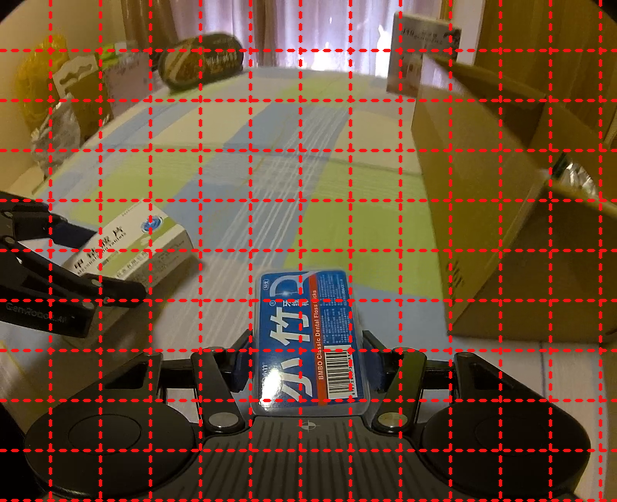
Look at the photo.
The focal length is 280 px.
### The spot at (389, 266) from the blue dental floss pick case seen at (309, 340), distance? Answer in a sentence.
The distance from the spot at (389, 266) to the blue dental floss pick case seen at (309, 340) is 124 millimetres.

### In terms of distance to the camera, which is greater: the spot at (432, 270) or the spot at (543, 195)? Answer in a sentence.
Measured from the camera, the farther of the spot at (432, 270) and the spot at (543, 195) is the spot at (432, 270).

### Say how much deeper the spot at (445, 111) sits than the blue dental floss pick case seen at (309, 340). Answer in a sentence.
Taking the blue dental floss pick case seen at (309, 340) as the reference, the spot at (445, 111) is farther away by 86 millimetres.

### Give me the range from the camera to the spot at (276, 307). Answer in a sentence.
Measured from the camera, the spot at (276, 307) is 136 millimetres away.

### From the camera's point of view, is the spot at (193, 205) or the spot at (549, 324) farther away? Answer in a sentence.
When the spot at (549, 324) and the spot at (193, 205) are compared by camera distance, the farther is the spot at (193, 205).

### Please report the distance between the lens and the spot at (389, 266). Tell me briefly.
The depth of the spot at (389, 266) is 226 millimetres.

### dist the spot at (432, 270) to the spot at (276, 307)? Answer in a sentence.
The 3D distance between the spot at (432, 270) and the spot at (276, 307) comes to 147 millimetres.

